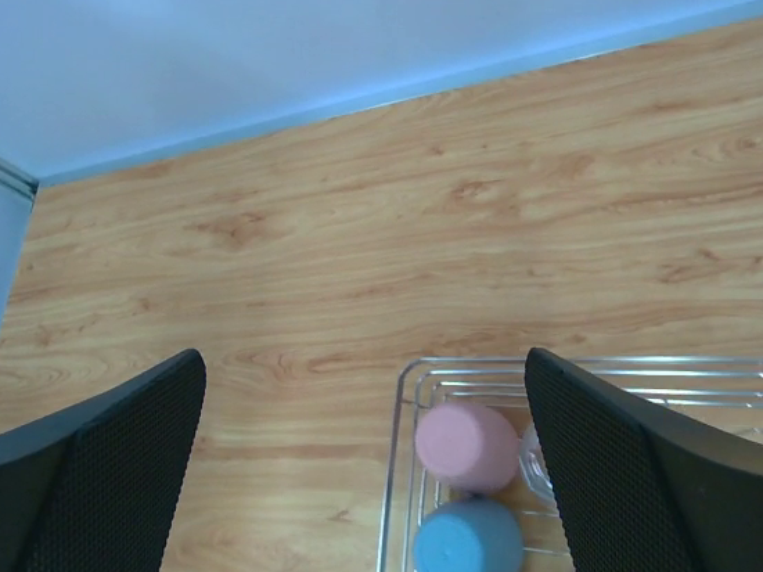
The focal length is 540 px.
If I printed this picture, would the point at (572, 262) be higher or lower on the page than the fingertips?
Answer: In the picture, the point at (572, 262) appears higher than the fingertips.
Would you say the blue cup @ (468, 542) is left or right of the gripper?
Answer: Pretty sure it's right.
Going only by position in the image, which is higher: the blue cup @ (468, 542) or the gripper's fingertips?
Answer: The gripper's fingertips are higher in the image.
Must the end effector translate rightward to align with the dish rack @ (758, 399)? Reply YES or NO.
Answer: YES
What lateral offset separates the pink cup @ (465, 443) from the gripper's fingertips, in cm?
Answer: About 7 centimetres right.
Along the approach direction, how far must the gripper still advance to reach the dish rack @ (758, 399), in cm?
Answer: Around 14 centimetres to go.
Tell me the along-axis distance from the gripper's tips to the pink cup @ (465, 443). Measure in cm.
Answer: Something like 9 centimetres.
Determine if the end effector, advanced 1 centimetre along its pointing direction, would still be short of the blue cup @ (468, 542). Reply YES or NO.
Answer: YES
